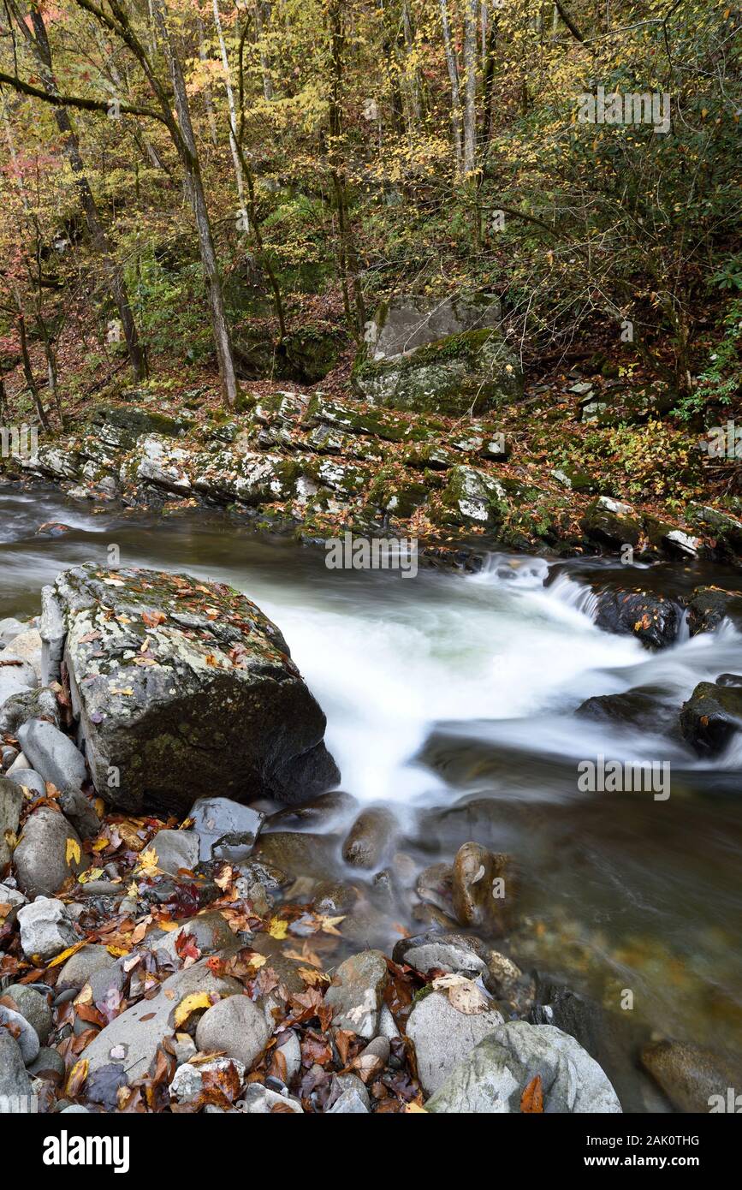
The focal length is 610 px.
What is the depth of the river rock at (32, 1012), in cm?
286.9
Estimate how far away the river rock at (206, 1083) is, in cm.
261.1
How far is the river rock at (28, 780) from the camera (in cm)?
414.8
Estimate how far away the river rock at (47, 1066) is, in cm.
270.1
